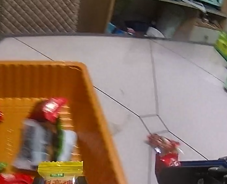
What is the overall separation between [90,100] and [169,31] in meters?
1.298

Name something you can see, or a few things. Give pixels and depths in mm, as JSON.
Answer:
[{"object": "longer silver-and-white wrapper", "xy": [38, 144], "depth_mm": 318}, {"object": "orange basket", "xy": [101, 124], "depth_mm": 325}]

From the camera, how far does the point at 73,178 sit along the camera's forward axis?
0.147 meters

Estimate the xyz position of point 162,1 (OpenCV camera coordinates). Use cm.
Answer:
(35.6, -62.3, 159.2)

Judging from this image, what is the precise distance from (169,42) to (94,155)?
0.619 metres

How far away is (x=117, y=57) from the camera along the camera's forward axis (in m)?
0.638

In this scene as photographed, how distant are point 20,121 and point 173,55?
1.754 ft

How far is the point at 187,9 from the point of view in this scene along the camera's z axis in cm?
141.0

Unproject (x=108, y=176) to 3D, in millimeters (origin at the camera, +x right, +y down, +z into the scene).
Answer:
(-4, 100, 280)

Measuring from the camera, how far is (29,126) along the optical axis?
0.342 m

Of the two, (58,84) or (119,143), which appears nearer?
(119,143)

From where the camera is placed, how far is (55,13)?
3.918ft

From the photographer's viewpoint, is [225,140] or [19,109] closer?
[19,109]

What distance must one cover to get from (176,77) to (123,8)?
3.520 feet

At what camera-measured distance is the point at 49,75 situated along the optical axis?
418 millimetres

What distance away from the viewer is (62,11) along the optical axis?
1.205 m

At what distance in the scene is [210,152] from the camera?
44.5 cm

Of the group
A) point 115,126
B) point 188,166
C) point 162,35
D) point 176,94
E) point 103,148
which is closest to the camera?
point 188,166
